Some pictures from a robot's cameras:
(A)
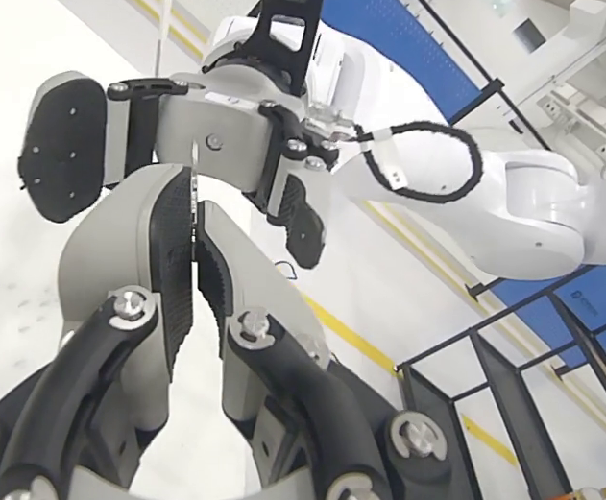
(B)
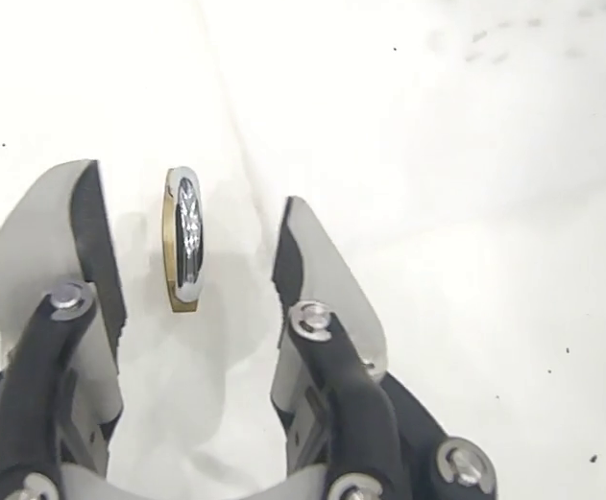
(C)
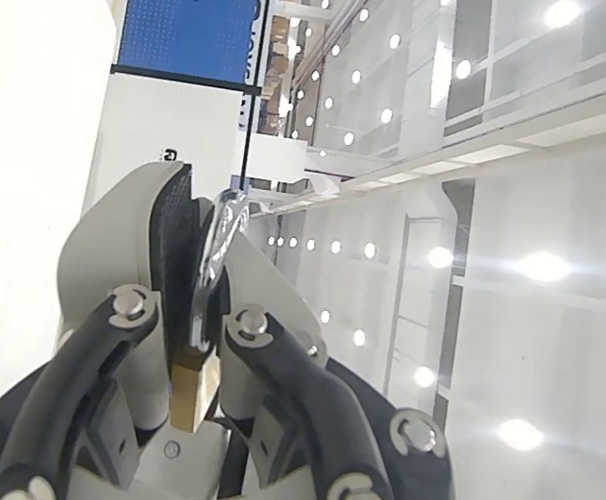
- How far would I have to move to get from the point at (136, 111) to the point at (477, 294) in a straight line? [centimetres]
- 577 cm
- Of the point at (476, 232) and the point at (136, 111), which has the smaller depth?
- The point at (136, 111)
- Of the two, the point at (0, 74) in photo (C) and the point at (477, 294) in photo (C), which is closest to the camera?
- The point at (0, 74) in photo (C)
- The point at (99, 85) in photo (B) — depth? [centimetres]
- 16 cm
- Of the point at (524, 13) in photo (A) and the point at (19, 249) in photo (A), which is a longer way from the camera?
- The point at (524, 13) in photo (A)
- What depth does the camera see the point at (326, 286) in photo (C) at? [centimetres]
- 867 cm
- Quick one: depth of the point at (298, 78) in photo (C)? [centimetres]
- 825 cm
